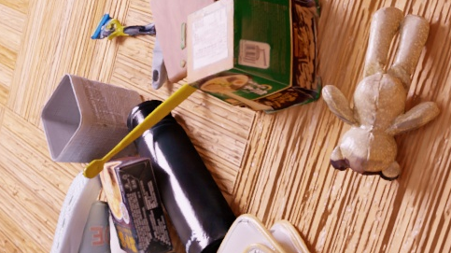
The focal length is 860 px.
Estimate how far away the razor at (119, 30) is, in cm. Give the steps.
Edge pixels: (91, 36), (156, 31)
True size parallel to the image plane ≈ 9.0 cm
Size in the image = √((156 - 91)² + (36 - 31)²) = 65 px
Depth = focal length × true size / size in the image = 860 × 9.0 / 65 = 119.1 cm
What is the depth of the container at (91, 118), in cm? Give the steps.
Edge pixels: (46, 102), (141, 102)
True size parallel to the image plane ≈ 12.5 cm
Size in the image = 141 - 46 = 95 px
Depth = focal length × true size / size in the image = 860 × 12.5 / 95 = 113.2 cm
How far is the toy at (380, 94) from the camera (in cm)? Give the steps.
Edge pixels: (427, 21), (333, 167)
True size parallel to the image plane ≈ 15.9 cm
Size in the image = √((427 - 333)² + (167 - 21)²) = 174 px
Depth = focal length × true size / size in the image = 860 × 15.9 / 174 = 78.6 cm
